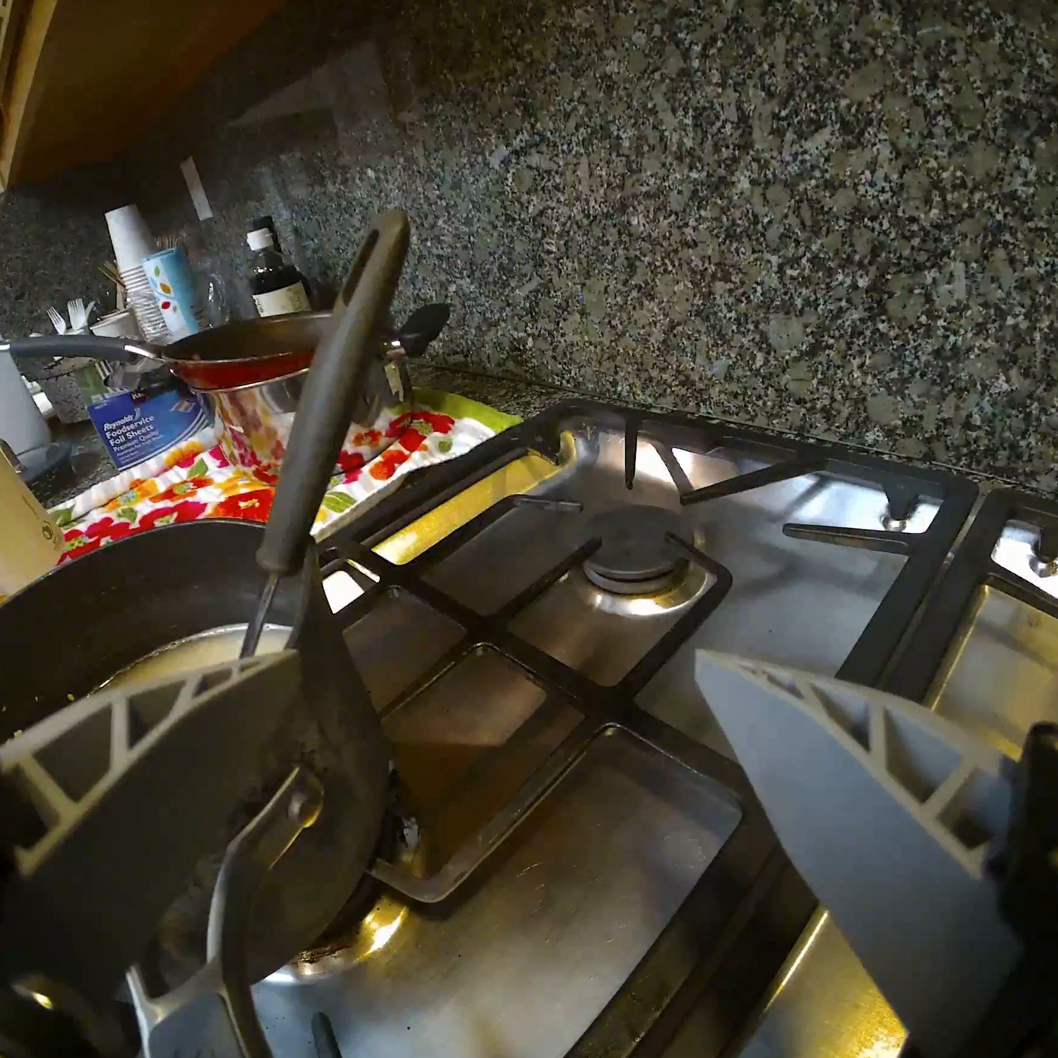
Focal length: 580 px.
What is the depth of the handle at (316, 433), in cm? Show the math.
True size ≈ 12.4 cm
Opposite edges: (266, 572), (397, 209)
Size in the image = √((397 − 266)² + (572 − 209)²) = 386 px
Depth = focal length × true size / size in the image = 580 × 12.4 / 386 = 18.6 cm
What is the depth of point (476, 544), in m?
0.35
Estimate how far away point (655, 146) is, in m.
0.40
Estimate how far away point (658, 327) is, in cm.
47.6
